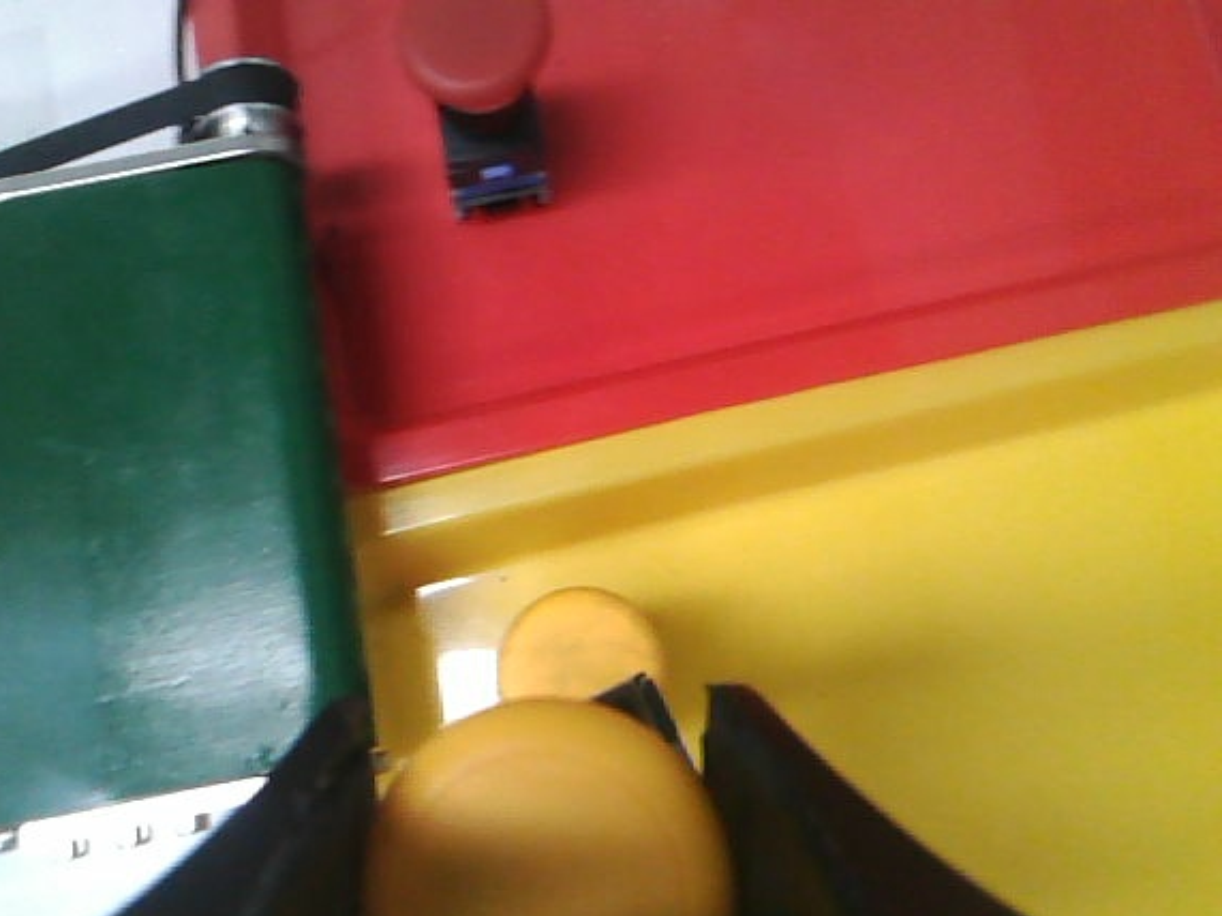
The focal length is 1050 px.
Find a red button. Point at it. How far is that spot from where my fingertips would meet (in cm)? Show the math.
Where the fingertips would meet: at (557, 778), depth: about 11.7 cm
Red button: at (474, 52), depth: about 26.0 cm
Forward = object depth - fingertip depth = 26.0 - 11.7 = 14.3 cm
Right of the fingertips: about -1.7 cm
Down from the fingertips: about -13.9 cm
Distance = sqrt(forward^2 + right^2 + down^2) = sqrt(14.3^2 + (-1.7)^2 + (-13.9)^2) = 20.0 cm
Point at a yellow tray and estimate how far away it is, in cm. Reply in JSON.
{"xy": [957, 557], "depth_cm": 30.8}
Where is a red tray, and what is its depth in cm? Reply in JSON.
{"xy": [816, 191], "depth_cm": 33.2}
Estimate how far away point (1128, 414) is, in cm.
31.4
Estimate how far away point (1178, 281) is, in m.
0.30
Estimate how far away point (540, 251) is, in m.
0.33
